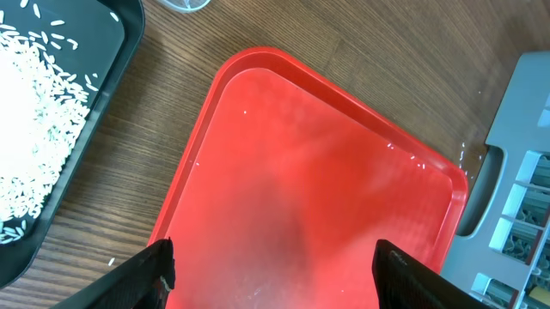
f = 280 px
In image space, the end effector points at the black tray located at x=18, y=253 after moving down.
For the fingers to line up with the black tray located at x=18, y=253, the hand should shift 0.153 m left.
The forward distance from the fingertips along the approach axis to the black tray located at x=18, y=253 is 0.051 m.
